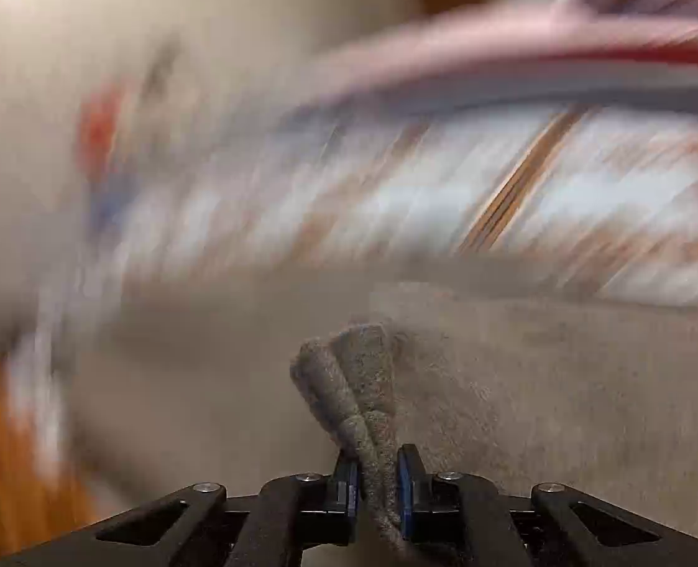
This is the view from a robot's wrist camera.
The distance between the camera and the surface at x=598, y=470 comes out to 136 millimeters.
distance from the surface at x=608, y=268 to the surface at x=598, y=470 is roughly 164 millimeters
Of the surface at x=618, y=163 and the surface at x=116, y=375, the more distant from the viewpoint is the surface at x=618, y=163.
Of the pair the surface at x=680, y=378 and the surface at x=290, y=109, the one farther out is the surface at x=290, y=109.
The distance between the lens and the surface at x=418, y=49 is 1358 millimeters.
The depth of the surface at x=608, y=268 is 260 millimeters.
